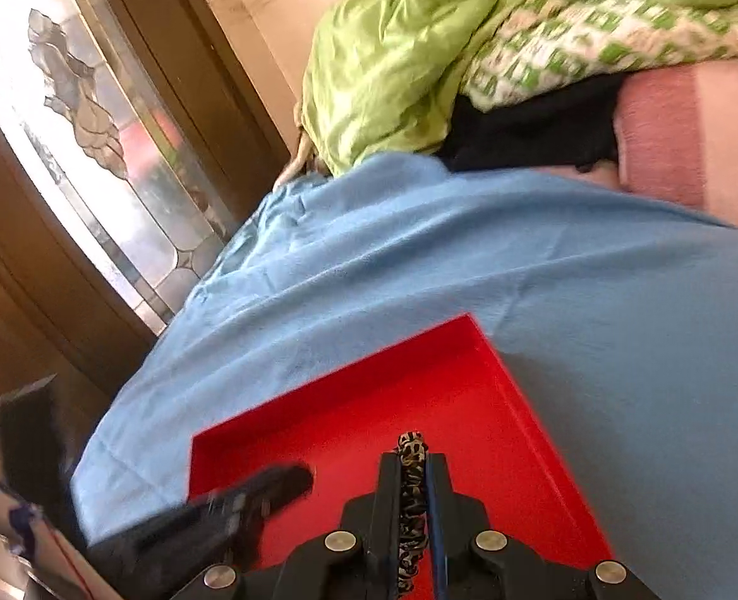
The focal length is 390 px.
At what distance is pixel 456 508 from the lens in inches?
3.08

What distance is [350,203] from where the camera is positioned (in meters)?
0.528

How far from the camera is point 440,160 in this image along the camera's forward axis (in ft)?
1.601

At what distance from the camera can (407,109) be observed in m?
0.476

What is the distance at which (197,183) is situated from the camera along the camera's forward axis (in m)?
0.890

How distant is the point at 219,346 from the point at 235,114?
0.782 metres

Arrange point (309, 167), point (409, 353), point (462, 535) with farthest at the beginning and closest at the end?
point (309, 167) → point (409, 353) → point (462, 535)

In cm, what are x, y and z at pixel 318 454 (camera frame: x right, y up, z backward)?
(-3.7, -10.7, -25.5)

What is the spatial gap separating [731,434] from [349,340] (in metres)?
0.297

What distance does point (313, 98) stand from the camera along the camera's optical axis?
23.22 inches

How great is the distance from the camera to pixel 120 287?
2.556 feet

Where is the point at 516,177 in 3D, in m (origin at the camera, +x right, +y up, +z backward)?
(0.163, 0.145, -0.407)

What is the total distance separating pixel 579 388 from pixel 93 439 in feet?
1.834

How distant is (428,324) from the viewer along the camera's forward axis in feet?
1.022

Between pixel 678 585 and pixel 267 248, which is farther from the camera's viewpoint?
pixel 267 248

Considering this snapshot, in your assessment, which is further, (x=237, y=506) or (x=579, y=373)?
(x=579, y=373)

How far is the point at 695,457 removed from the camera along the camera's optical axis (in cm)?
14.7

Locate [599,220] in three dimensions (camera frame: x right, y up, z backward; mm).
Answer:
(224, 87, -331)

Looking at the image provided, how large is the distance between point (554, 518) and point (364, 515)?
142mm

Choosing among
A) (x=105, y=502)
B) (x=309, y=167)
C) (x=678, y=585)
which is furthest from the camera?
(x=309, y=167)

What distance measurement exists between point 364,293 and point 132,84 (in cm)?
84.9

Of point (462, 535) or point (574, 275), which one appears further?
point (574, 275)

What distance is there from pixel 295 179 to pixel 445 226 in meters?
0.405
